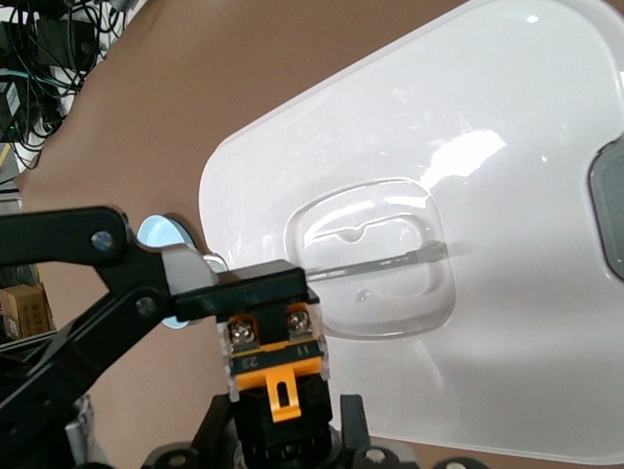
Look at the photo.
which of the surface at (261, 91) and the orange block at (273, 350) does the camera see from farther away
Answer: the surface at (261, 91)
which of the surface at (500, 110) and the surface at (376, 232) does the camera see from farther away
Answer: the surface at (376, 232)
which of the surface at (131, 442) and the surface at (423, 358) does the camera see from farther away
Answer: the surface at (131, 442)
